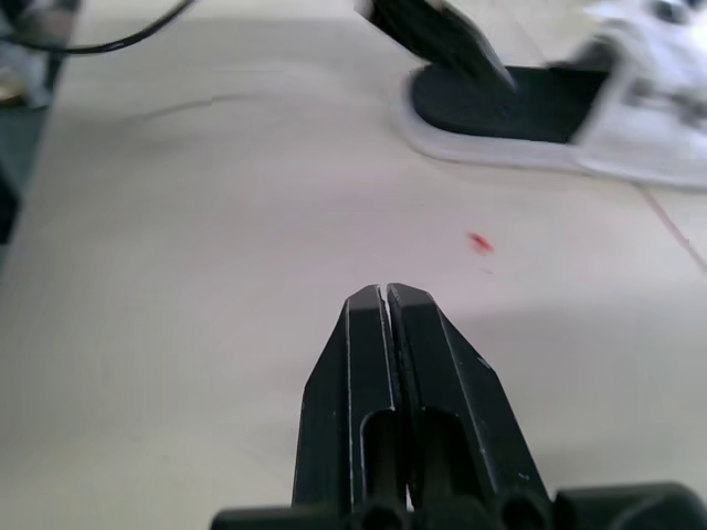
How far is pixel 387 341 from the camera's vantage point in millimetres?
73

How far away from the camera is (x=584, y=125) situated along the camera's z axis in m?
0.255

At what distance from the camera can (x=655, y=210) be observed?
243 millimetres

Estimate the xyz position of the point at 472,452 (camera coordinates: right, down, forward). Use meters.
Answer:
(0.015, 0.024, 0.057)

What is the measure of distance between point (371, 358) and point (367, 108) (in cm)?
22.4

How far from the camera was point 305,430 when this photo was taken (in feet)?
0.207

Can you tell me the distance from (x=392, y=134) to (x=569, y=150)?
4.12 inches

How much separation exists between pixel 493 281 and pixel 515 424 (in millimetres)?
153

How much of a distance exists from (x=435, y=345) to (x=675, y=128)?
0.264 m

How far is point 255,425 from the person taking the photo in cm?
14.7

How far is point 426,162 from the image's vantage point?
0.809 feet

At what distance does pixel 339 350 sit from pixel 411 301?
0.057 ft

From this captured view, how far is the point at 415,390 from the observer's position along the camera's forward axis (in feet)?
0.211

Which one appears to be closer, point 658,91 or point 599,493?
point 599,493

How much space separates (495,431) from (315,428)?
0.083 feet

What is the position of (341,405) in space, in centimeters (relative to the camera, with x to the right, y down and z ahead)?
(-0.2, 2.0, 6.3)

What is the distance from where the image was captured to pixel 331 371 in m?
0.070

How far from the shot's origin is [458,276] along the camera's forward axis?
0.674ft

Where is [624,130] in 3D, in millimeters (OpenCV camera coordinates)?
(157, -80, 248)

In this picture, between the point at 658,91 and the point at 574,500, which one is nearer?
the point at 574,500
